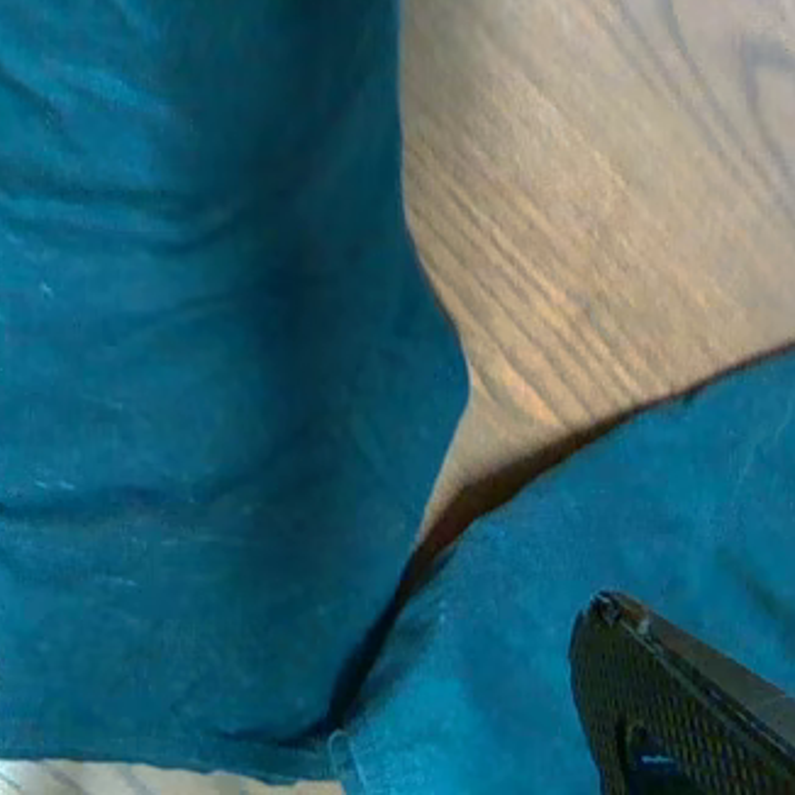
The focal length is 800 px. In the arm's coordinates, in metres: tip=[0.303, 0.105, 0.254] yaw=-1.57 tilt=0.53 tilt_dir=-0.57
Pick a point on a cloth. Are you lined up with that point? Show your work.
Cloth: pixel (96, 406)
Spot straight below the gripper: (97, 424)
Offset right in the picture ≈ 0.000 m
Offset up in the picture ≈ 0.009 m
Picture right, in the arm's axes = (cos(yaw), sin(yaw)) = (cos(-1.57), sin(-1.57)) = (0.001, -1.000)
Picture up, in the arm's axes = (-sin(yaw), cos(yaw)) = (1.000, 0.001)
Move = offset right × picture right + offset up × picture up = 0.000 × (0.001, -1.000) + 0.009 × (1.000, 0.001) = (0.009, 0.000) m
New position = tip + move = (0.303, 0.105) + (0.009, 0.000) = (0.312, 0.105) m
Length of the move = √(0.009² + 0.000²) = 0.009 m
Lined up (within 0.02 m)? 0.009 < 0.02, so yes
